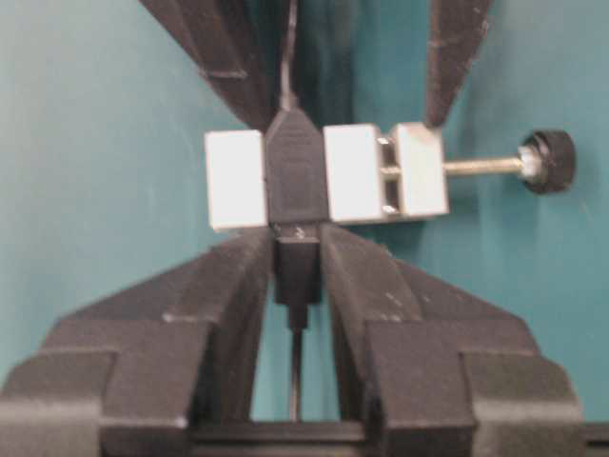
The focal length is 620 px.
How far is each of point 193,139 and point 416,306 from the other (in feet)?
0.384

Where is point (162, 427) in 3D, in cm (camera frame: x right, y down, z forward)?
(-1.5, 2.1, 6.7)

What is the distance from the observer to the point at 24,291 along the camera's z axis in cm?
18.9

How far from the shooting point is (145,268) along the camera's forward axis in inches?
7.42

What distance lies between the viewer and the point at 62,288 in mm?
189

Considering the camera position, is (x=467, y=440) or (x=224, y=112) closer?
(x=467, y=440)

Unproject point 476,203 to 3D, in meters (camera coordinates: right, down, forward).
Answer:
(0.053, -0.010, 0.187)

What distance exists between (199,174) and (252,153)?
2.7cm

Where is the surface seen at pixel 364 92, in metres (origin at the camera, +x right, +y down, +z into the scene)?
(0.020, -0.044, 0.190)

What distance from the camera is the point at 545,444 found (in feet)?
0.225

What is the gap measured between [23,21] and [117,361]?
160mm

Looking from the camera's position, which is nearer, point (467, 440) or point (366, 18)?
point (467, 440)

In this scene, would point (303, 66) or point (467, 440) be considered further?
point (303, 66)

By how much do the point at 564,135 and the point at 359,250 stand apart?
68mm

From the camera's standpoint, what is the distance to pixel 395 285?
10.3cm

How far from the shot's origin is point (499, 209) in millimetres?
186

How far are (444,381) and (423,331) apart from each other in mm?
11

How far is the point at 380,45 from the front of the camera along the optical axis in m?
0.192

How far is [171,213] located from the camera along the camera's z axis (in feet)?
0.621

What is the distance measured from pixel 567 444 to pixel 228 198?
4.46 inches

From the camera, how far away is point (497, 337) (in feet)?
0.271
